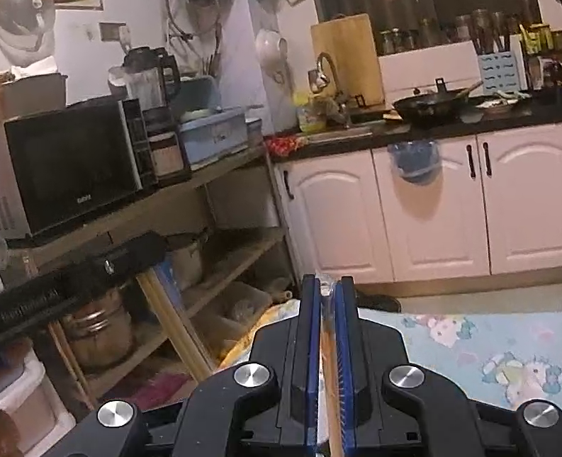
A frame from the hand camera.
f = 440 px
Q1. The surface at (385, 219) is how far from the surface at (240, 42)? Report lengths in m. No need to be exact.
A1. The distance is about 1.07 metres.

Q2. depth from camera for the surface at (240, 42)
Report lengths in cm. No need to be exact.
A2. The camera is 193 centimetres from the surface at (240, 42).

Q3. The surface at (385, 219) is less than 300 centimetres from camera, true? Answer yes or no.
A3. Yes

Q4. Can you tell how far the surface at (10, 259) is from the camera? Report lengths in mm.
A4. 833 millimetres, roughly.

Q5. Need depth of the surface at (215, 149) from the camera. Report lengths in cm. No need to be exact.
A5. Its depth is about 156 centimetres.

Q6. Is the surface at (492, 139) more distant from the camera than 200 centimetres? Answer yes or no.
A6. No

